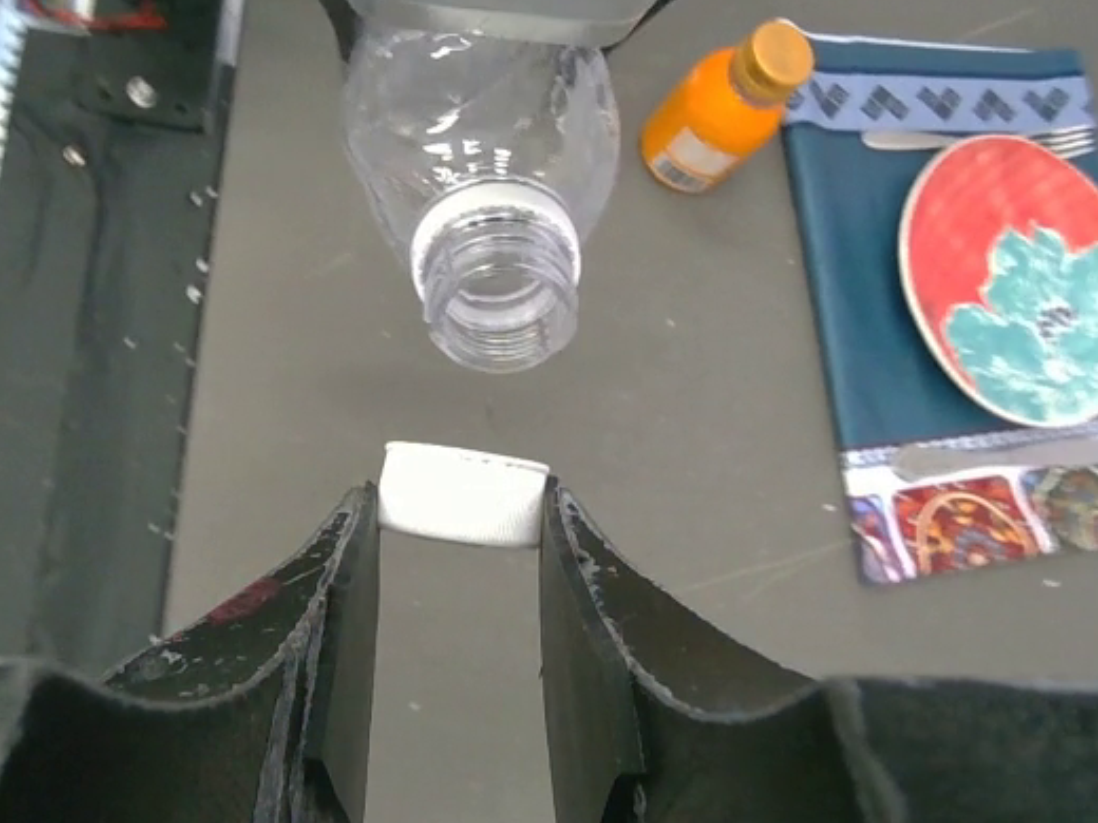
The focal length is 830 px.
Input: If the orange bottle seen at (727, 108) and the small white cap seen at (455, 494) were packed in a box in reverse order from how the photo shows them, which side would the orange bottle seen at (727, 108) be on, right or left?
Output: left
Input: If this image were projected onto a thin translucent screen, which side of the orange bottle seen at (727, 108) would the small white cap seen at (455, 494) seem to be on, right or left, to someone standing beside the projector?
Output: left
